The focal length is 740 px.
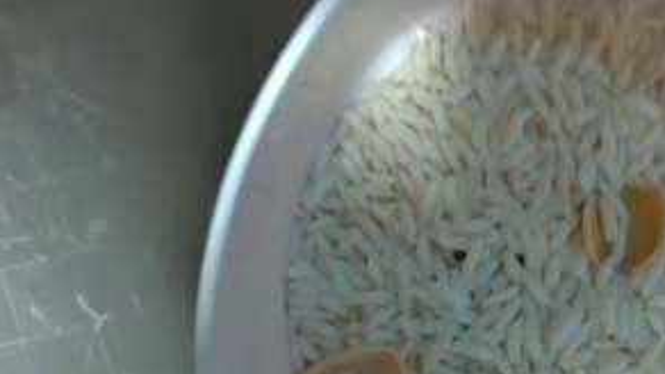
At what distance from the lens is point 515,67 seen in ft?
0.37

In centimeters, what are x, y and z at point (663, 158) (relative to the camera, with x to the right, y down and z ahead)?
(5.0, -0.4, 11.7)

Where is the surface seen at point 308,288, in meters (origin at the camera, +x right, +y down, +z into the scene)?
(-0.004, 0.015, 0.111)

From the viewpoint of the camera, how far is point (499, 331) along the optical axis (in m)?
0.11

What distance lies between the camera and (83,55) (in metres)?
0.11

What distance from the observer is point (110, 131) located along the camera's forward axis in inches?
4.57

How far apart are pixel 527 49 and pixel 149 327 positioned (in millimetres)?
74

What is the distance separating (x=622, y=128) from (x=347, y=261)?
0.150ft

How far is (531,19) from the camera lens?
111mm

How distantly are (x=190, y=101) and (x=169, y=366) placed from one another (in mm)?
44

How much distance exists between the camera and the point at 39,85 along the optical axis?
114 millimetres

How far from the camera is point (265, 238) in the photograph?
0.10m

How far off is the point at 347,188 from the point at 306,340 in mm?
24

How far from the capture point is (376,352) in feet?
0.36

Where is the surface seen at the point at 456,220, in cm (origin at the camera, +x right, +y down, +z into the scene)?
(1.8, 0.5, 11.2)

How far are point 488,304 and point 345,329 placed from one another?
22mm

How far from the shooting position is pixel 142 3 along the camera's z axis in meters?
0.11

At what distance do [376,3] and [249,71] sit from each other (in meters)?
0.03
